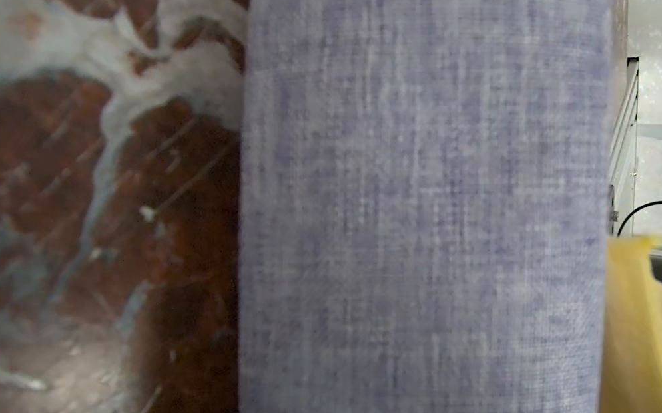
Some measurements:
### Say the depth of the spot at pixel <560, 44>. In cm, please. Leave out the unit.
6.6

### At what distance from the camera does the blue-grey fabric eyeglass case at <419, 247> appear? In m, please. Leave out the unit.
0.066

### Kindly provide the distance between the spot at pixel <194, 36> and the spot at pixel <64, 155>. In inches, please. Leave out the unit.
1.1

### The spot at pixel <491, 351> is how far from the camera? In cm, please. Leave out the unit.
6.4

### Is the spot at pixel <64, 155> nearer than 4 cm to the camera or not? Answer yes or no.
no

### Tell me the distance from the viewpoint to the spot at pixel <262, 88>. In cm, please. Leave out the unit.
7.7

